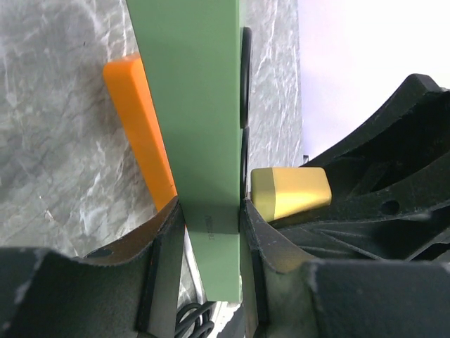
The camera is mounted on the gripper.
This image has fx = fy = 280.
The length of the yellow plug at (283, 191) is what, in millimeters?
46mm
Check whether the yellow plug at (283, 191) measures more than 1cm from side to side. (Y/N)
Y
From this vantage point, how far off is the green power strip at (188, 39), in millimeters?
78mm
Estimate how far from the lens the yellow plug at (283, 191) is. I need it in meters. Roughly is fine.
0.16m
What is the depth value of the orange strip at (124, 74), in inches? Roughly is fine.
8in
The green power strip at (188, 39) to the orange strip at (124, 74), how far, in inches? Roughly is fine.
5in
